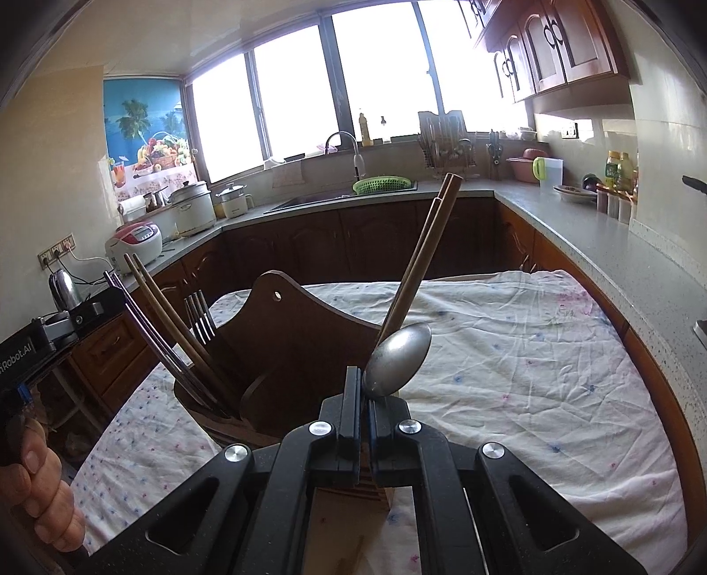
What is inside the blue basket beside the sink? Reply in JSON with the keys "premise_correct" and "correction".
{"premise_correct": false, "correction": "The basket beside the sink is green, not blue, and I can't make out anything inside it."}
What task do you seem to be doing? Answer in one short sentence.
I seem to be moving a spoon into or out of a wooden utensil holder.
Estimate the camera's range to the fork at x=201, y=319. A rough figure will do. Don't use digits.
eighteen centimetres
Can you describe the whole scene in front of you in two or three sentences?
I'm in a kitchen with brown wooden cabinets, a speckled counter running around the walls and bright windows above the sink. In front of me is a table covered with a pale floral cloth, with a wooden holder of chopsticks and a fork on it. My gripper has a metal spoon at its tips, and a person's hand is visible at the left edge.
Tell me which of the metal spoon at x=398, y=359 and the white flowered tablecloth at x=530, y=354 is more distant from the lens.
the white flowered tablecloth
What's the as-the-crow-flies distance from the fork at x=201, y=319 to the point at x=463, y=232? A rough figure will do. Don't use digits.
one hundred ten centimetres
